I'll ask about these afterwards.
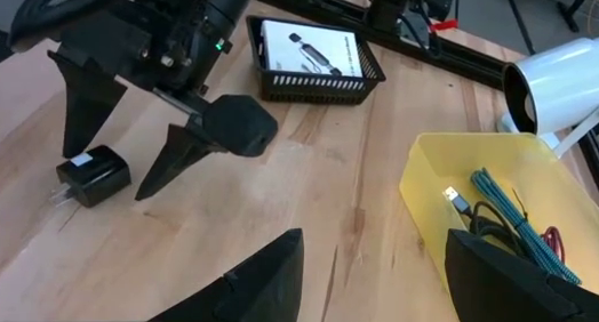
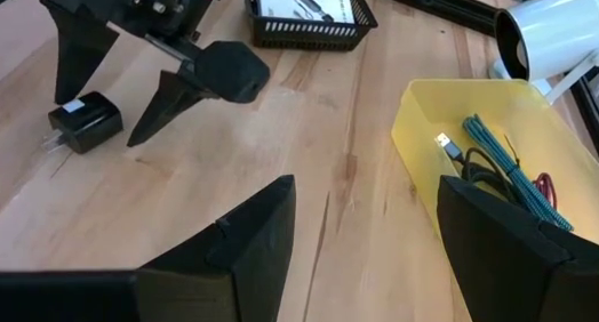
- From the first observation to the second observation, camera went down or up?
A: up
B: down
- B
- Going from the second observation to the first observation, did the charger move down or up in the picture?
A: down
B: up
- A
